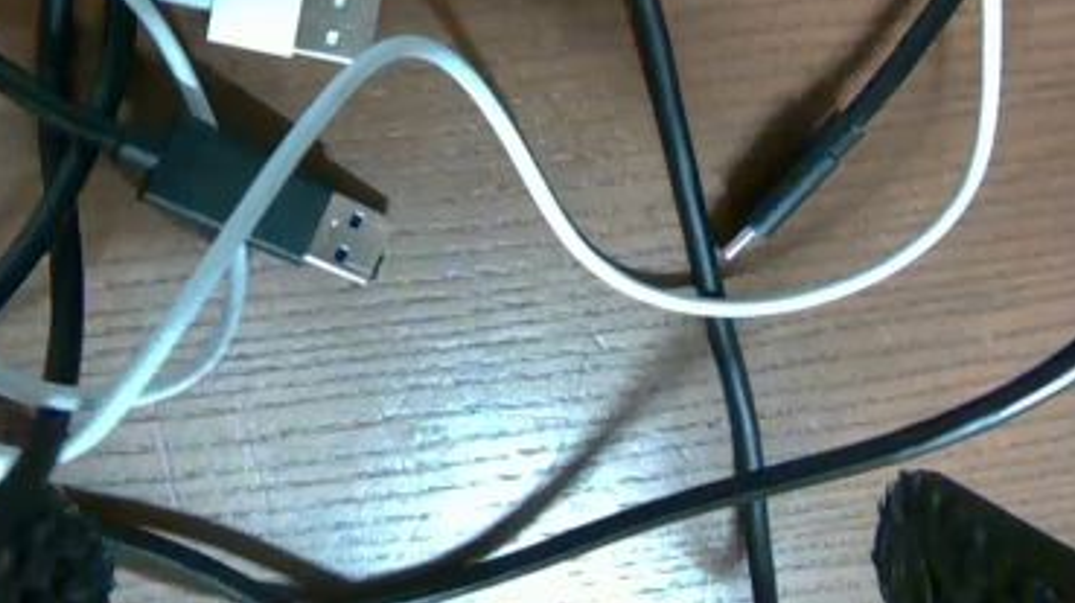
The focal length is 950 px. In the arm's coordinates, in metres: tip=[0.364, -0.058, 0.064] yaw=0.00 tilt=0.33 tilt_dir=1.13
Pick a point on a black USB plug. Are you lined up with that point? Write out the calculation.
Black USB plug: pixel (321, 228)
Going straight down, the gripper lands at: (416, 327)
Offset right in the image ≈ -0.016 m
Offset up in the image ≈ 0.018 m
Image right, in the arm's axes = (cos(yaw), sin(yaw)) = (cos(0.00), sin(0.00)) = (1.000, 0.000)
Image up, in the arm's axes = (-sin(yaw), cos(yaw)) = (0.000, 1.000)
Move = offset right × image right + offset up × image up = -0.016 × (1.000, 0.000) + 0.018 × (0.000, 1.000) = (-0.016, 0.018) m
New position = tip + move = (0.364, -0.058) + (-0.016, 0.018) = (0.348, -0.040) m
Length of the move = √((-0.016)² + 0.018²) = 0.024 m
Lined up (within 0.02 m)? 0.024 ≥ 0.02, so no
